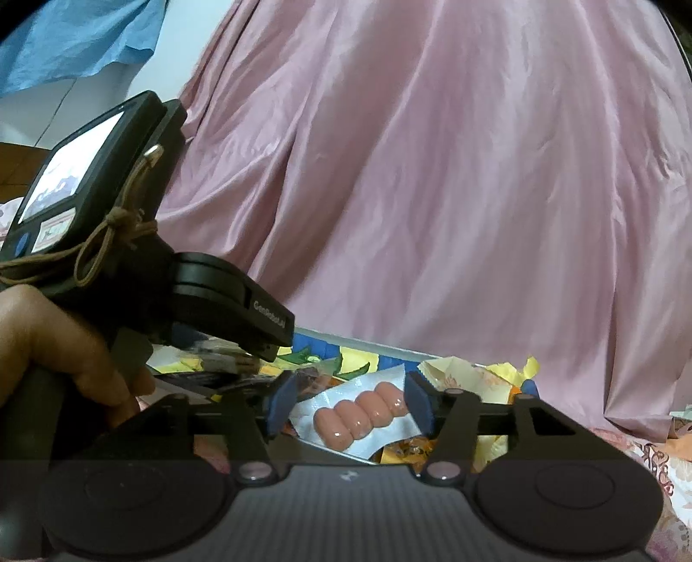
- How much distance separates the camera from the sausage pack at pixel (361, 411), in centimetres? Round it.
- It's about 19cm away.
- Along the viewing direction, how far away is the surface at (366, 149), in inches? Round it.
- Close to 20in.
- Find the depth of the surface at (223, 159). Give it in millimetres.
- Estimated at 480mm.
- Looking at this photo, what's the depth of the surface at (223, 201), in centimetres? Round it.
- Depth: 41cm.
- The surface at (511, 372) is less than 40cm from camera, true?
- Yes
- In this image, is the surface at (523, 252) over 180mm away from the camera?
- Yes
